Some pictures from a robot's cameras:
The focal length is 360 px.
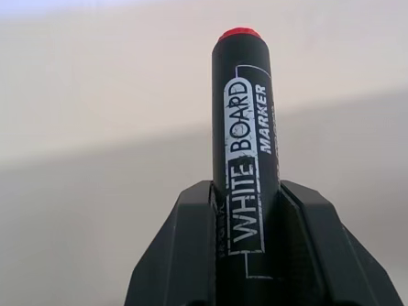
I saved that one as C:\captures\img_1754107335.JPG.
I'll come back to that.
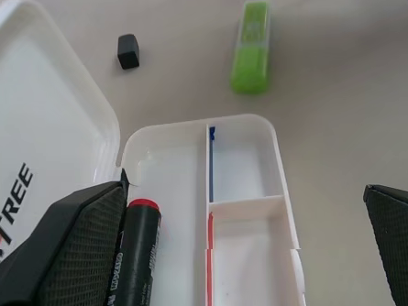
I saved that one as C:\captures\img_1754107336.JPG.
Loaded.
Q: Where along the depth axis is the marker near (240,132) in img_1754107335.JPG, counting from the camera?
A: Approximately 92 mm.
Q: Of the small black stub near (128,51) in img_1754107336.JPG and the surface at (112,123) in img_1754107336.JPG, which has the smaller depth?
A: The surface at (112,123) in img_1754107336.JPG.
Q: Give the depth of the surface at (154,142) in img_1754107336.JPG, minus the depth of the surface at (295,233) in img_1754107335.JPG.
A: 129 mm.
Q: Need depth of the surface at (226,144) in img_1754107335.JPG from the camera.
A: Approximately 92 mm.
